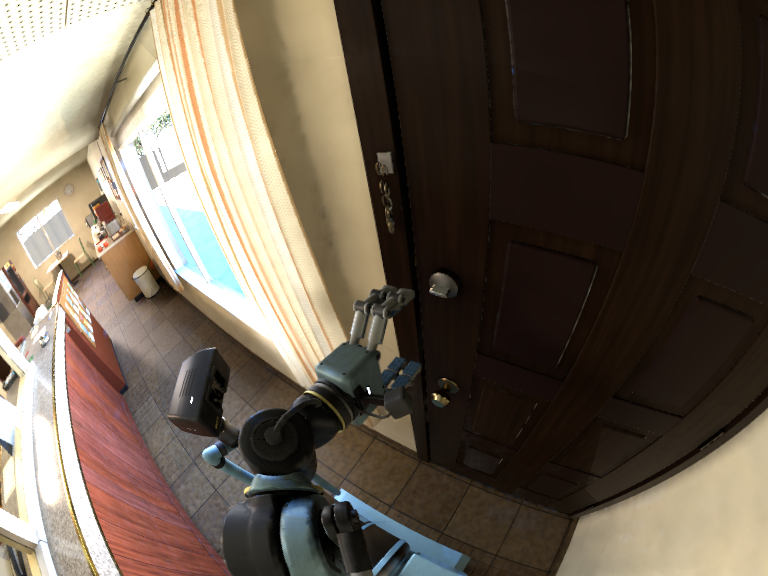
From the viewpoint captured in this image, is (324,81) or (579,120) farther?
(324,81)

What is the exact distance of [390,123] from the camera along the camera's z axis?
39.2 cm

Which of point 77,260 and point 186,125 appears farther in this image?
point 77,260

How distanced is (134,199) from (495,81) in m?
2.461

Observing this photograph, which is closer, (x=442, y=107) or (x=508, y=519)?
(x=442, y=107)

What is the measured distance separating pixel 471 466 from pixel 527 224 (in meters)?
1.168

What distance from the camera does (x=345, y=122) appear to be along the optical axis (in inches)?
17.65

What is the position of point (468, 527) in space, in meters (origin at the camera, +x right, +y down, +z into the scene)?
(0.410, 1.163, 1.074)

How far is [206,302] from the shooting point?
6.917 feet

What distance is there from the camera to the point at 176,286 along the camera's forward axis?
210.6cm

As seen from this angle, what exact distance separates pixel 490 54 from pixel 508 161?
0.147 m

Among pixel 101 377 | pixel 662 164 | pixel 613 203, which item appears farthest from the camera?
pixel 101 377

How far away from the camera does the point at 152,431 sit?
163.0 centimetres

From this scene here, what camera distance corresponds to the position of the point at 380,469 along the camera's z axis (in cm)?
139.4

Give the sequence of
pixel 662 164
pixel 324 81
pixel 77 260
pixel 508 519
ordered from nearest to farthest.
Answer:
pixel 662 164, pixel 324 81, pixel 508 519, pixel 77 260

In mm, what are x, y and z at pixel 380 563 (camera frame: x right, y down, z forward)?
(-10, 785, 589)

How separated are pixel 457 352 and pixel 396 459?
109.3 cm

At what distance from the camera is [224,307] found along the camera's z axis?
1.652 m

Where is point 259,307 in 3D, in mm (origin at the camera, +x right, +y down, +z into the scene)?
(-425, 67, 952)

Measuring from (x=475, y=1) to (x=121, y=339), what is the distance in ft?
13.433

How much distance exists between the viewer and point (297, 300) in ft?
2.376

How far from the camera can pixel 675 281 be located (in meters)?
0.281

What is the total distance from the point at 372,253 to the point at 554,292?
0.367 metres
